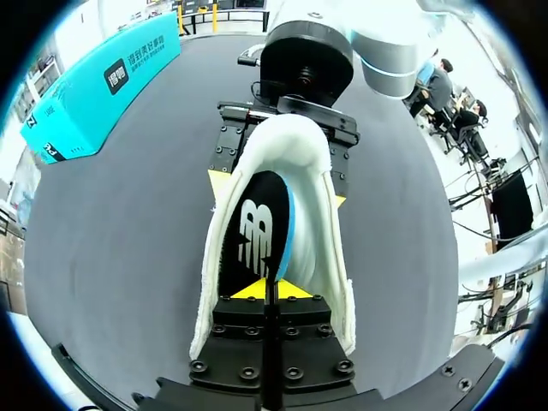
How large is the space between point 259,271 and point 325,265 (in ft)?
0.139

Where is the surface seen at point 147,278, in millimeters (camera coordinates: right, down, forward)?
(-129, 71, 144)

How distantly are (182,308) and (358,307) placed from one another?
0.184 m

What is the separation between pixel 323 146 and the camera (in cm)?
9.4

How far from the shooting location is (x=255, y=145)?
93mm

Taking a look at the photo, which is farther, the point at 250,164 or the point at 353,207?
the point at 353,207

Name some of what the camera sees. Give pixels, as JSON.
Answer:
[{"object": "insole", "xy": [253, 226]}]

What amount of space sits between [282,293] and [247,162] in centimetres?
7.6

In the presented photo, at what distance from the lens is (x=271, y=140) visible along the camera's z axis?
0.093 meters

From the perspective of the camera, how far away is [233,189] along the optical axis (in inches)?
3.81

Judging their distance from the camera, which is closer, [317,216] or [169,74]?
[317,216]

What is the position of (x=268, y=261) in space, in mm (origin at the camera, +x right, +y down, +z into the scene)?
(-3, 32, 109)

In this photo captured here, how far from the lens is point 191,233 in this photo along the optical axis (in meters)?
0.169

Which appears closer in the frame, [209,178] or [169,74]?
[209,178]

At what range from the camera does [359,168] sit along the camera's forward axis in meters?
0.230

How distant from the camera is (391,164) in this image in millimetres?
248

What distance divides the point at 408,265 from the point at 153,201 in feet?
1.090

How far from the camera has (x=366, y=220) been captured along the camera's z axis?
0.662 ft
